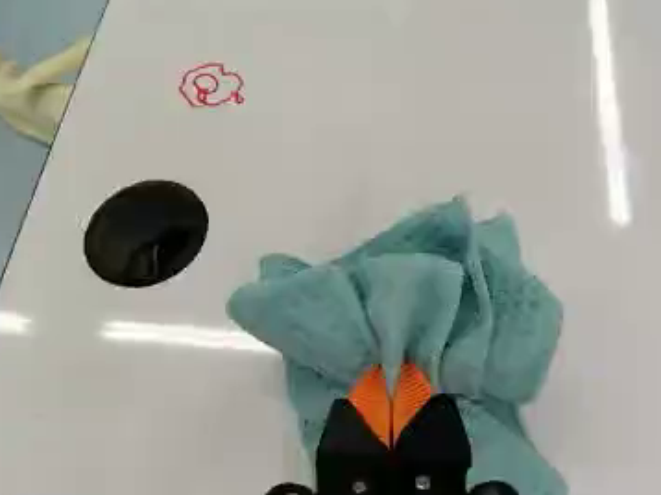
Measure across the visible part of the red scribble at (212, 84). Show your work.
Real size ≈ 5.3 cm
Edge pixels: (181, 84), (242, 84)
Size in pixels = 242 - 181 = 61 px
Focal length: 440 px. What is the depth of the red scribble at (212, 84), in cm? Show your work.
Depth = focal length * real size / size in pixels = 440 * 5.3 / 61 = 38.2 cm
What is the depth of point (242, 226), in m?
0.325
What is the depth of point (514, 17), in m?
0.399
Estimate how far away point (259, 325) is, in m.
0.194
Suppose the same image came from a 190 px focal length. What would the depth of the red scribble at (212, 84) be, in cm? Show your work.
Depth = focal length * real size / size in pixels = 190 * 5.3 / 61 = 16.5 cm
